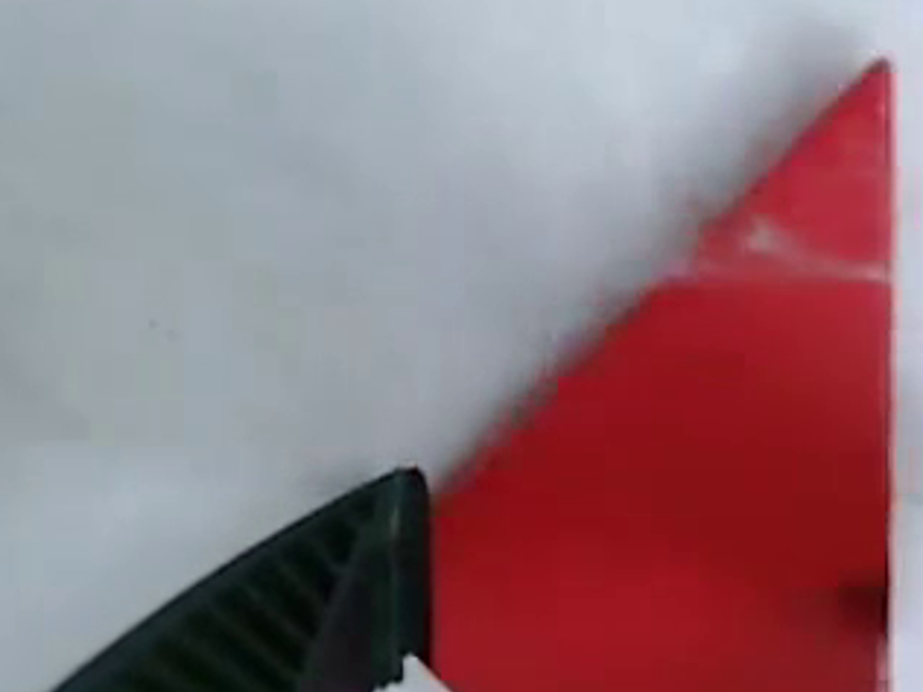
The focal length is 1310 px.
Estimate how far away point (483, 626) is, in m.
0.123
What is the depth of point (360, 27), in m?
0.108
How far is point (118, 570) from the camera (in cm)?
12.6
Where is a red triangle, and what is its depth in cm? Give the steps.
Pixel: (661, 553)
Endpoints: (440, 526), (887, 537)
Size in the image = sqrt((887 - 440)^2 + (537 - 526)^2) = 447 px
Real size: about 4.1 cm
Depth = focal length * real size / size in the image = 1310 * 4.1 / 447 = 12.0 cm
